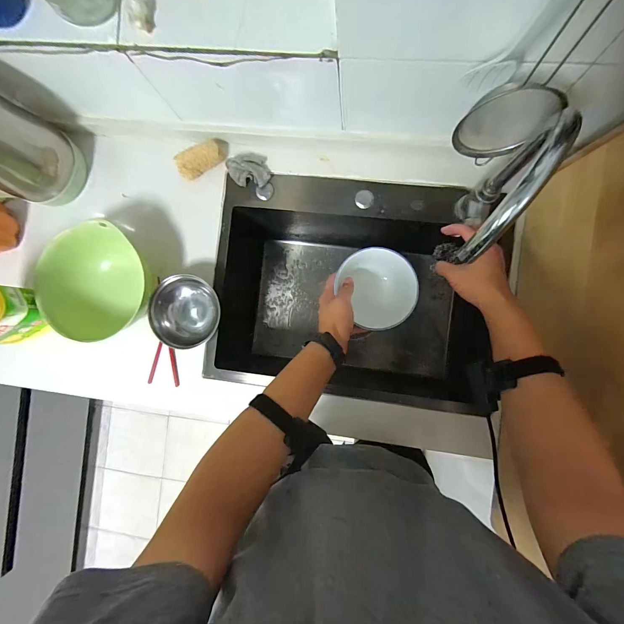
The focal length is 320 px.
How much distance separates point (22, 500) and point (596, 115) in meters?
1.875

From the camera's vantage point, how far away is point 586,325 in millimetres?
450

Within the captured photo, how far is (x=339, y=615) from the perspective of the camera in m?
0.209

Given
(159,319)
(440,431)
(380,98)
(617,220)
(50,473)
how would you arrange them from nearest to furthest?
(617,220)
(380,98)
(159,319)
(440,431)
(50,473)

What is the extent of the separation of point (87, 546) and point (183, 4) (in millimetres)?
1962

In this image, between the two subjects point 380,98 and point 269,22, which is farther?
point 380,98

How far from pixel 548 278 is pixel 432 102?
0.350 m

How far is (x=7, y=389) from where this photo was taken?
1.075 m

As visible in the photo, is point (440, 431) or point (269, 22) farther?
point (440, 431)

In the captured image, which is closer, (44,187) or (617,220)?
(617,220)

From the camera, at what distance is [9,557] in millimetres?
1090

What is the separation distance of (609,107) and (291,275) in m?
0.696

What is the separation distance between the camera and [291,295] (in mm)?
928

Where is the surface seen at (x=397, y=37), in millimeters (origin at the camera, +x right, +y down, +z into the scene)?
(134, -425, 509)

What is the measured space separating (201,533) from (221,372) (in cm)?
41.6

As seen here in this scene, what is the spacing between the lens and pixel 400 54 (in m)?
0.520

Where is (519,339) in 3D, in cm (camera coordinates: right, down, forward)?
(26.3, 3.5, 39.7)

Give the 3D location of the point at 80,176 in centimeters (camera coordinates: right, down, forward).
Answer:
(-50.1, -29.1, 71.4)

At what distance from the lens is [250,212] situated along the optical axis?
0.783 m

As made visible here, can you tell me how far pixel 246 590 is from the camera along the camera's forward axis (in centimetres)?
24.5

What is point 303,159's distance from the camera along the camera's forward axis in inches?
26.65

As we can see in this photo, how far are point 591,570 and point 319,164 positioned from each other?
69.8 centimetres

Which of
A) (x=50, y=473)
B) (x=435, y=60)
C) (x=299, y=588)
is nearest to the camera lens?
(x=299, y=588)
